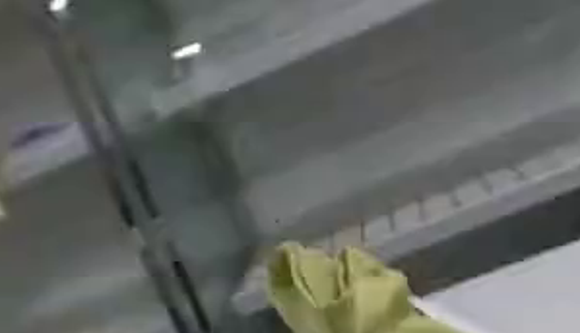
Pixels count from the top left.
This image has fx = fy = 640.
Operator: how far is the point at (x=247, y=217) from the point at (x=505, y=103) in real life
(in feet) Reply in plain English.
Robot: Roughly 2.0ft.
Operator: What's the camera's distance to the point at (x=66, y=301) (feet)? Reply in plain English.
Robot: Somewhere near 5.0ft.
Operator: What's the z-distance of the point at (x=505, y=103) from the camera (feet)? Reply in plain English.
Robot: The depth is 4.5ft.
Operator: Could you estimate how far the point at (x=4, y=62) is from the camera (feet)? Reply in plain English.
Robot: 4.8ft or so.
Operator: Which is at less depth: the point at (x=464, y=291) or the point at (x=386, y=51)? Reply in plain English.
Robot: the point at (x=464, y=291)
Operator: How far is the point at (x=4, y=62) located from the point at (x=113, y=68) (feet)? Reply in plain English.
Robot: ~1.9ft
